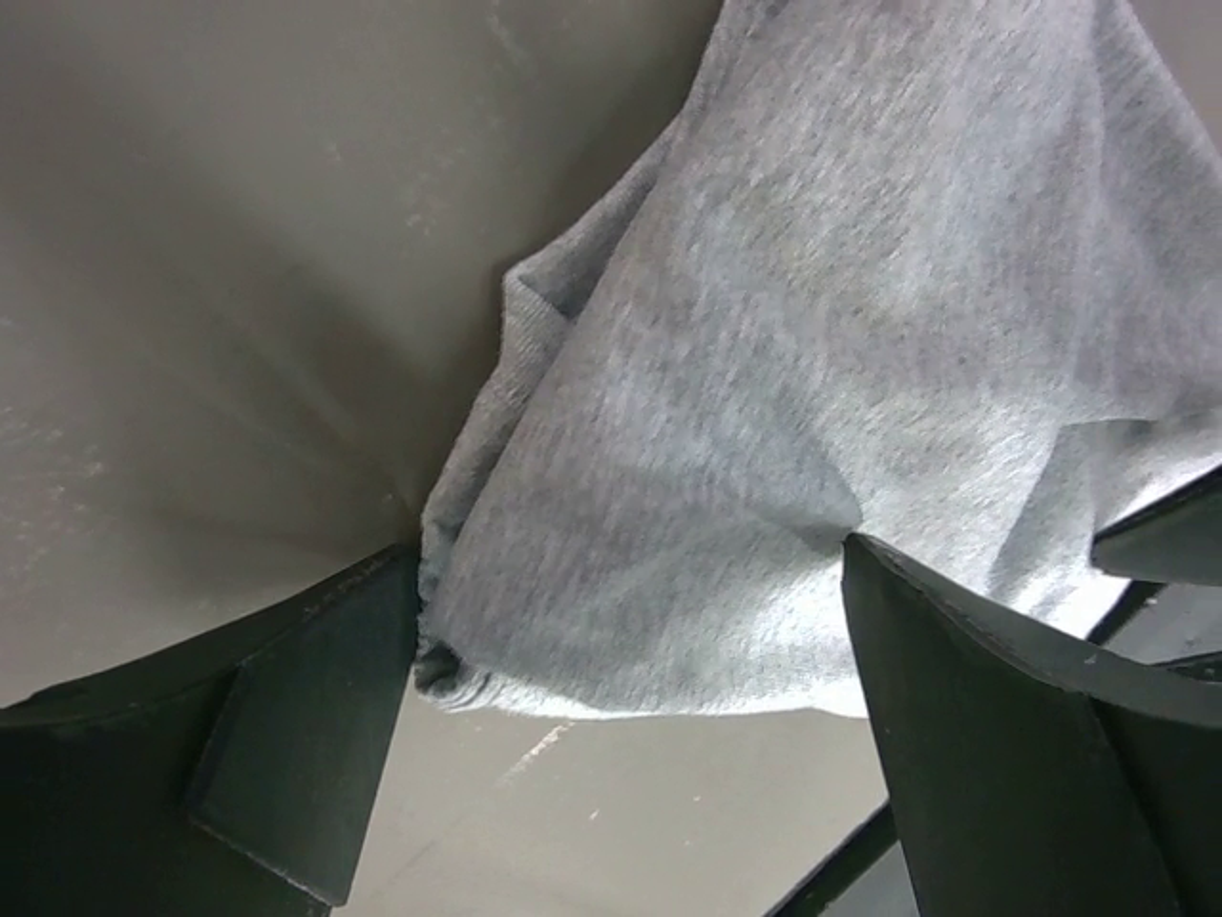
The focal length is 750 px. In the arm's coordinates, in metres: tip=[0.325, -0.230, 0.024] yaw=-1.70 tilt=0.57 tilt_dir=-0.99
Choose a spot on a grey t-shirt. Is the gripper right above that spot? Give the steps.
Grey t-shirt: at (898, 297)
Spot straight below the gripper: (625, 555)
Offset right in the image ≈ 0.038 m
Offset up in the image ≈ 0.053 m
Image right, in the arm's axes = (cos(yaw), sin(yaw)) = (cos(-1.70), sin(-1.70)) = (-0.129, -0.992)
Image up, in the arm's axes = (-sin(yaw), cos(yaw)) = (0.992, -0.129)
Move = offset right × image right + offset up × image up = 0.038 × (-0.129, -0.992) + 0.053 × (0.992, -0.129) = (0.048, -0.045) m
Goal = tip + move = (0.325, -0.230) + (0.048, -0.045) = (0.373, -0.275) m
Distance to move = √(0.048² + (-0.045)²) = 0.066 m
Lined up (within 0.02 m)? 0.066 ≥ 0.02, so no
